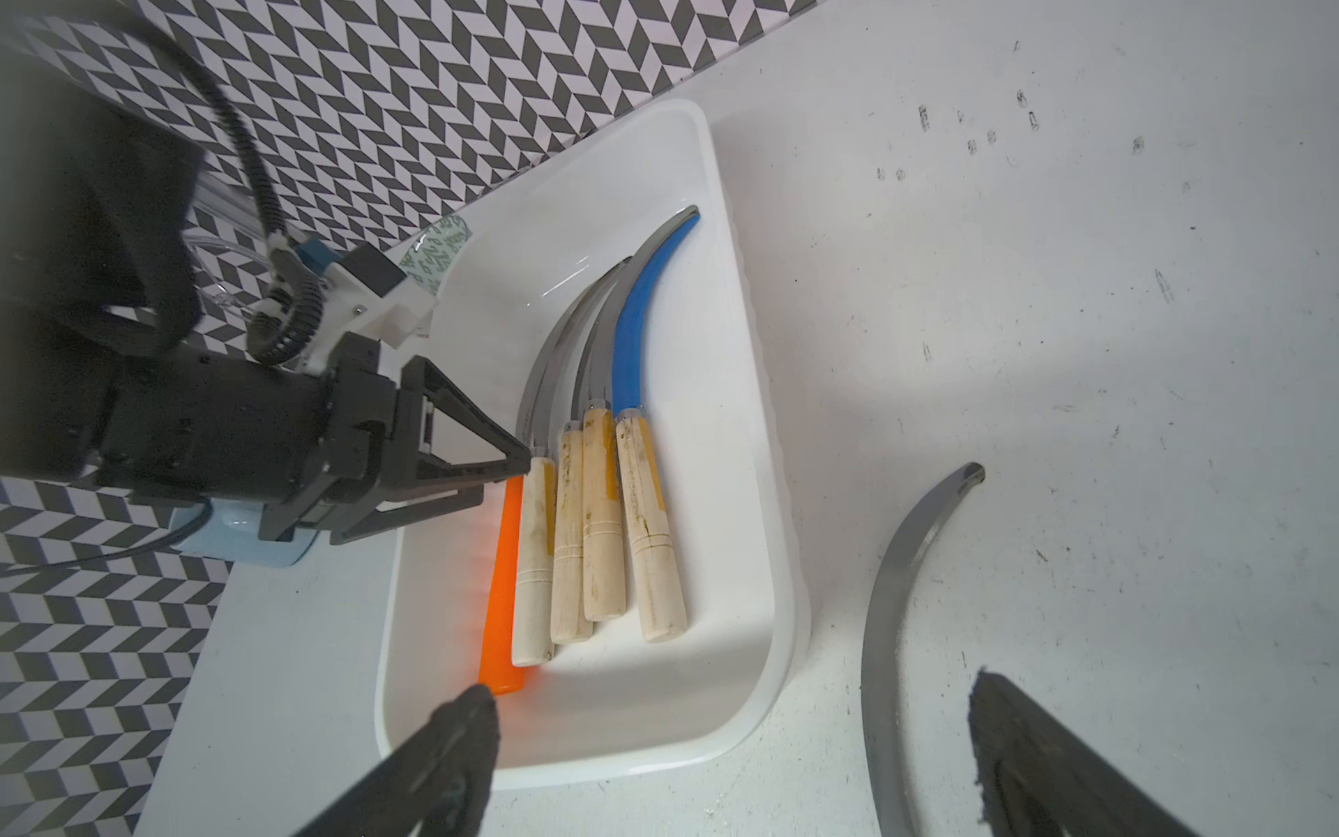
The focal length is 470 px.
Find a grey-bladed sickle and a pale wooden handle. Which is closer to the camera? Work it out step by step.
Grey-bladed sickle: pixel (918, 530), depth ~ 21.4 cm
Pale wooden handle: pixel (657, 582), depth ~ 24.7 cm
Compare the depths: 21.4 < 24.7
Closer to the camera: grey-bladed sickle
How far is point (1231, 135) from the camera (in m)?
0.210
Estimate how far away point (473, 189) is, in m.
0.589
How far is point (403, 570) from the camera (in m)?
0.273
